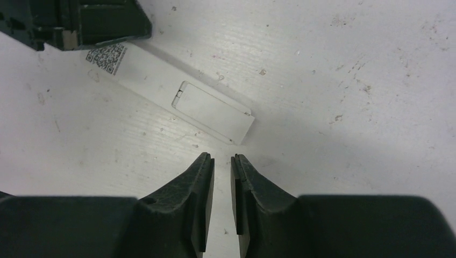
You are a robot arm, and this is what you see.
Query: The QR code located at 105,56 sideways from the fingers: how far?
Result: left 3.8in
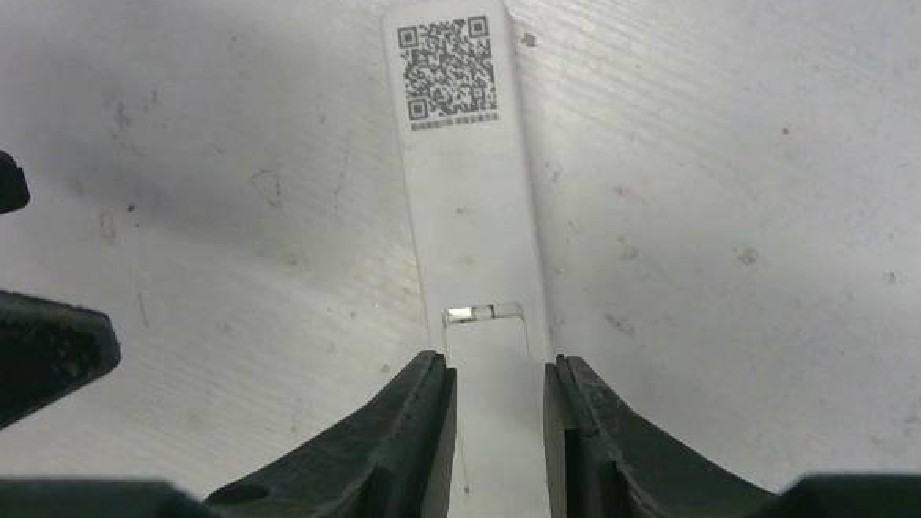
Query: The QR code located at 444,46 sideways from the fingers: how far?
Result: left 0.6in
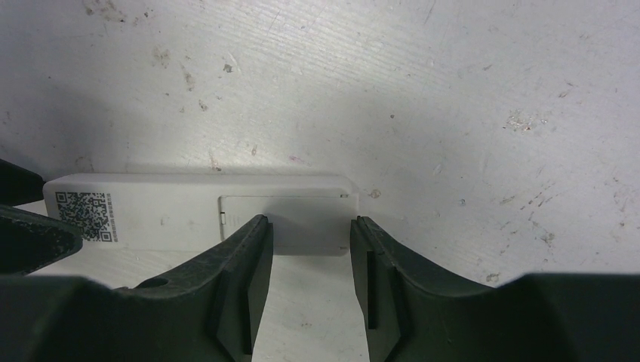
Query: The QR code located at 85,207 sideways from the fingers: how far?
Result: left 4.3in
